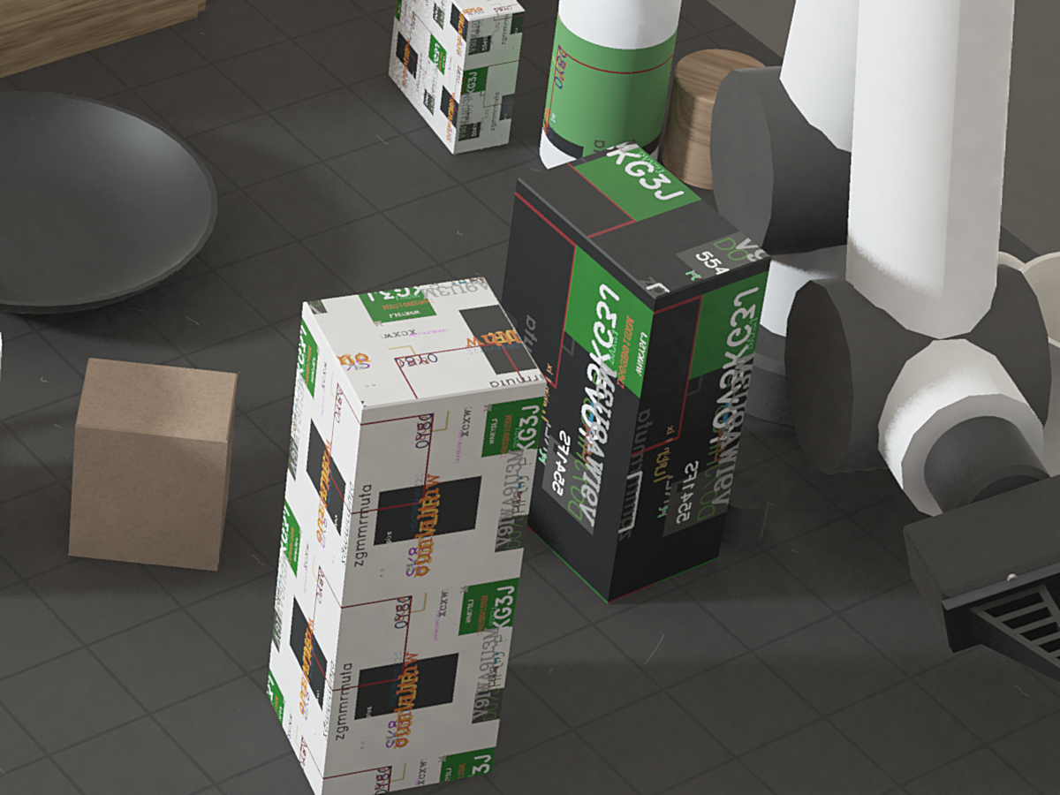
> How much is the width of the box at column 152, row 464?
0.06m
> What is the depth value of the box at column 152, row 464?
1.71m
